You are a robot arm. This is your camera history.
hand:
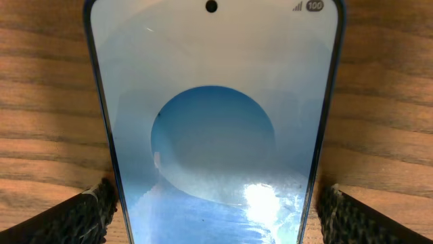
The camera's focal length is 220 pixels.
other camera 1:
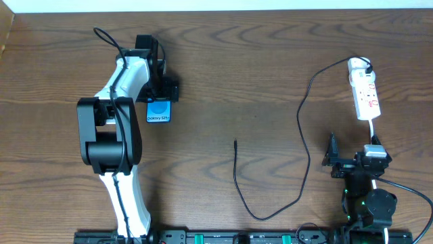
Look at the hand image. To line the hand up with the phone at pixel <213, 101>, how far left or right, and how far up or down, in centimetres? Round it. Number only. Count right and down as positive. 0, -5
